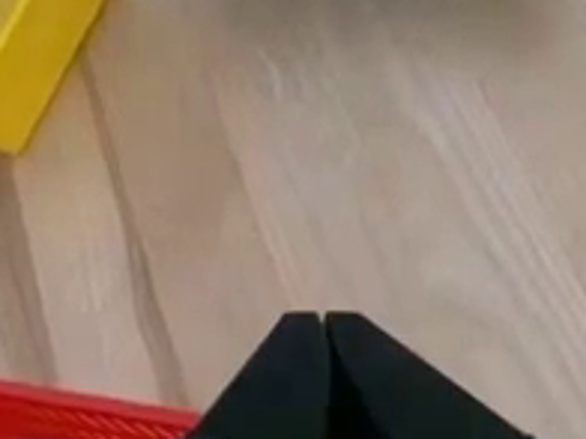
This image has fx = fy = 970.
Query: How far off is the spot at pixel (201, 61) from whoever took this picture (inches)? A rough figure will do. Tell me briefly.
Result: Estimated at 15 in.
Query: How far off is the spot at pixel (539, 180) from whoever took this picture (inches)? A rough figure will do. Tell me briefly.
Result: Estimated at 13 in.
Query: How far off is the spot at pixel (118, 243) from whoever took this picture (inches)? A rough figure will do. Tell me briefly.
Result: Estimated at 15 in.
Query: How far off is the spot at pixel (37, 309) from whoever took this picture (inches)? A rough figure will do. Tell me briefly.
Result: Estimated at 15 in.
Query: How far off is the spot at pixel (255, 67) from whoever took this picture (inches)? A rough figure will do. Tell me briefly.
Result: Estimated at 15 in.
